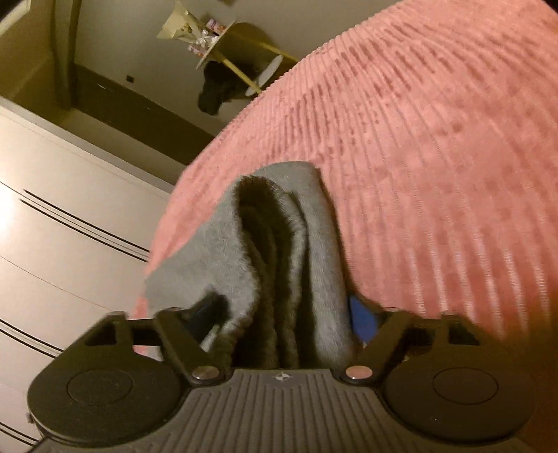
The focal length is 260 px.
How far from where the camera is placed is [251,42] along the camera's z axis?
4.659 ft

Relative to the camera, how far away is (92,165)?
1255 millimetres

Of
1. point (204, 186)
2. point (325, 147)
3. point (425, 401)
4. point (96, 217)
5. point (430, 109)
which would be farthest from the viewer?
point (96, 217)

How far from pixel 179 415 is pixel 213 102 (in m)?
2.025

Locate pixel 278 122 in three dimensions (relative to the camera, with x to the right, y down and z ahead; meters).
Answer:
(-0.011, -0.161, 0.346)

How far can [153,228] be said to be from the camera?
4.810ft

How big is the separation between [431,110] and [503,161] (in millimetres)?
70

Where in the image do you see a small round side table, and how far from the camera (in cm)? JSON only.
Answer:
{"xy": [230, 45], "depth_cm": 148.2}

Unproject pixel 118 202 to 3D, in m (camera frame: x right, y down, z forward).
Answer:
(-1.034, -0.197, 1.340)

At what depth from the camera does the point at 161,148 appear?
2.705 metres

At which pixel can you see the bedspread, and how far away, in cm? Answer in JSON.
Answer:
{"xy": [436, 157], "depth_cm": 13.1}

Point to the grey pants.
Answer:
(279, 244)

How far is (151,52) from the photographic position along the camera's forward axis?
1582 millimetres

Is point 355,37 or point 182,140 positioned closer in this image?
point 355,37

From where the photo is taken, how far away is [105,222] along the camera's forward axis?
127.5cm

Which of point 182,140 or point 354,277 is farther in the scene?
point 182,140

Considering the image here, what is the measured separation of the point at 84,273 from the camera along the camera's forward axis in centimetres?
114.9

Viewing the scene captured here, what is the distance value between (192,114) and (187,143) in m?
0.408

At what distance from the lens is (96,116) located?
7.864 feet

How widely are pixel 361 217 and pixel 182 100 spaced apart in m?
2.601
